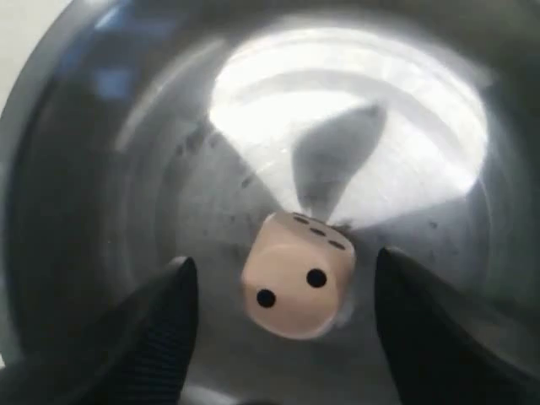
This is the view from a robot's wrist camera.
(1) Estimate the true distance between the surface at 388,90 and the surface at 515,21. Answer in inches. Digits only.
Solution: 1.5
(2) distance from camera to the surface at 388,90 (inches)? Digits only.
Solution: 5.3
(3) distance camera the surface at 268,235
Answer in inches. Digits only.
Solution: 4.9
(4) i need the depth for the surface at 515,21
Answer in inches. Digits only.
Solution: 4.5
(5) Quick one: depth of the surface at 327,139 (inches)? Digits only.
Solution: 5.5
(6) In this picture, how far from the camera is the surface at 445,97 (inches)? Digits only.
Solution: 5.2
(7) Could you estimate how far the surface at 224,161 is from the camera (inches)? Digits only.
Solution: 5.8
